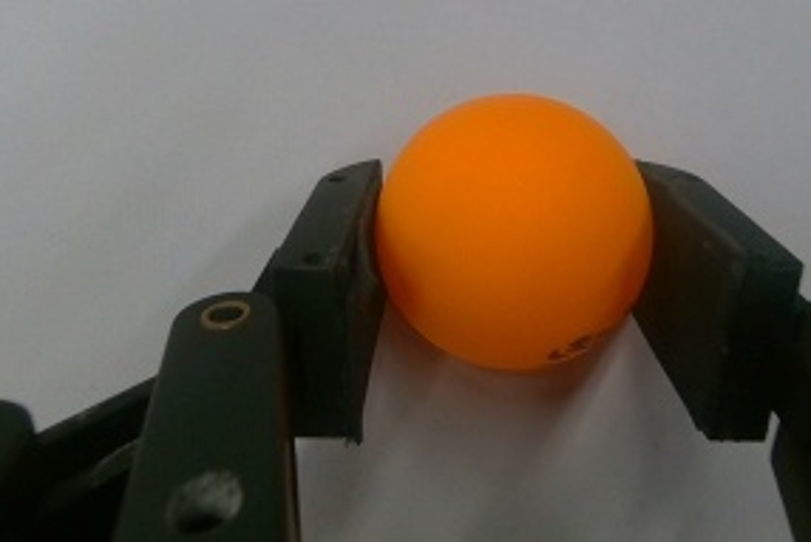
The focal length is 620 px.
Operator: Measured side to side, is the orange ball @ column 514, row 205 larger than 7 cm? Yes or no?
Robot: no
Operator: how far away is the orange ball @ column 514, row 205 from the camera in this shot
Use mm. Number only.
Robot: 81
